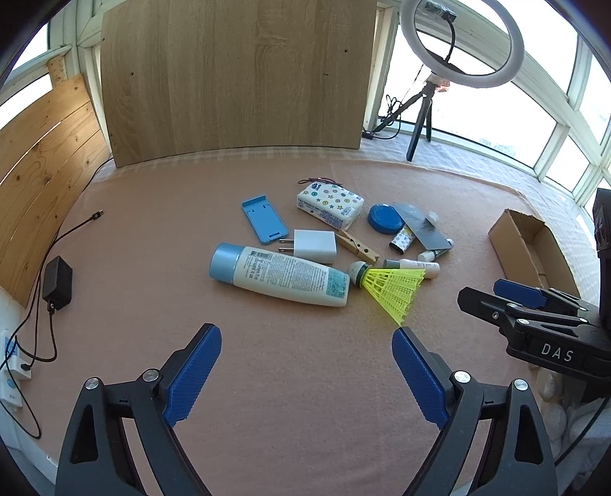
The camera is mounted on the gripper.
**Question:** Does the spot at pixel [277, 429] fall at a range of less than 0.3 meters from the camera?
**Answer:** yes

**Question:** distance from the spot at pixel [169, 138] to the spot at pixel [260, 371], in metres?
**Answer:** 0.454 meters

**Question:** From this vantage point, how far off is the spot at pixel [329, 146], in metres?
**Answer:** 0.434 meters

